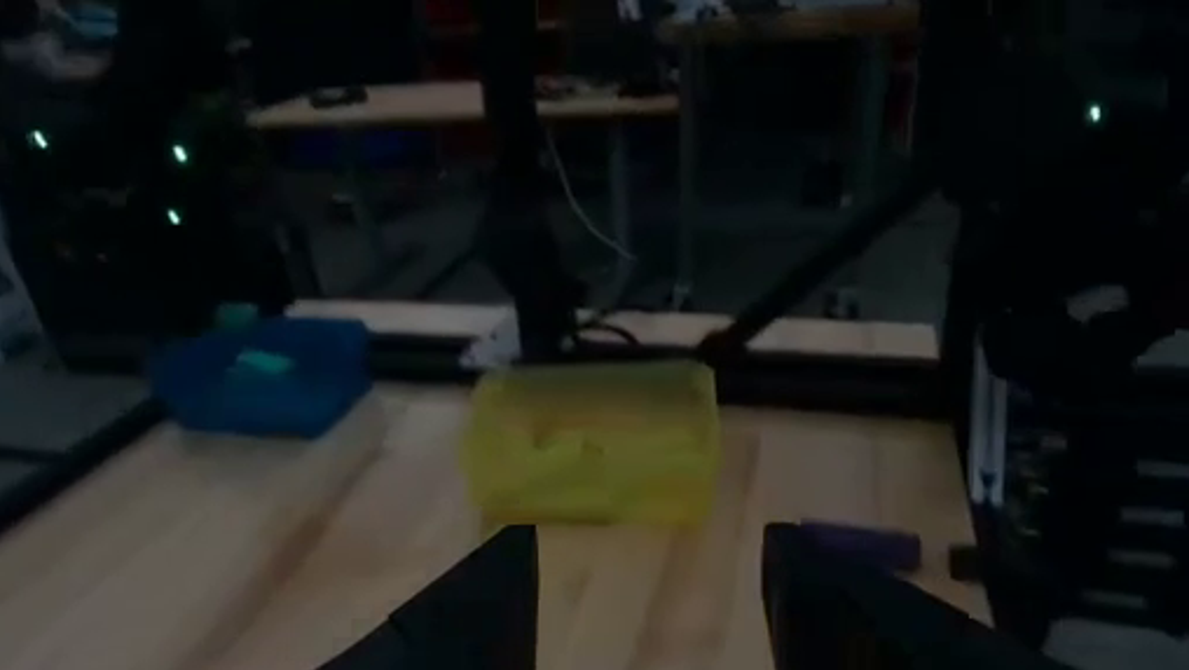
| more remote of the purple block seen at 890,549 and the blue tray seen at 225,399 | the blue tray |
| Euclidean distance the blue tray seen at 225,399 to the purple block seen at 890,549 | 0.58 metres |
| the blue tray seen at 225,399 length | 0.20 metres |
